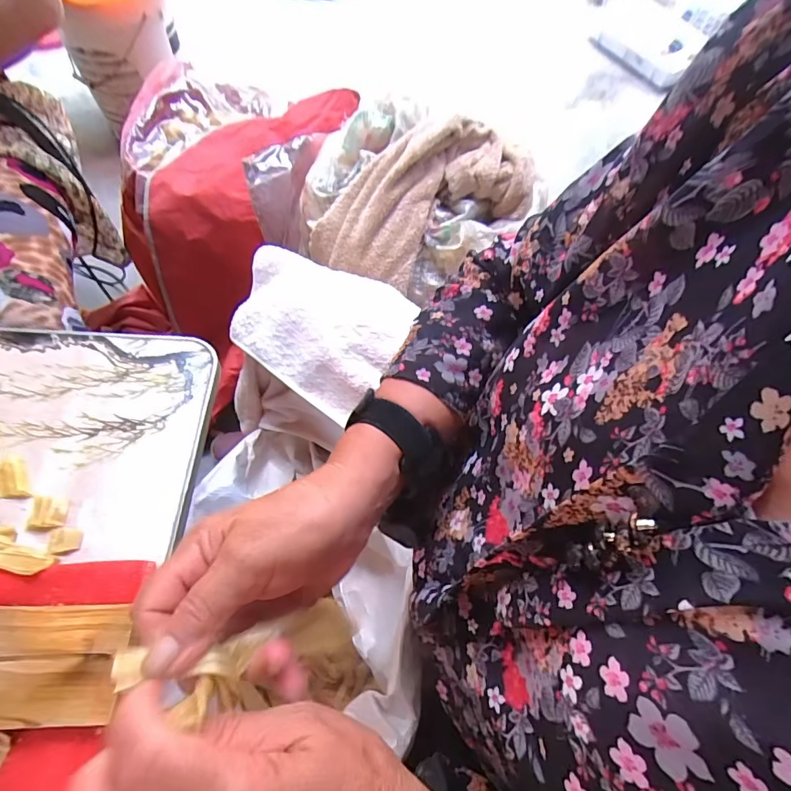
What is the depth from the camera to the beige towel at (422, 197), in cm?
54.6
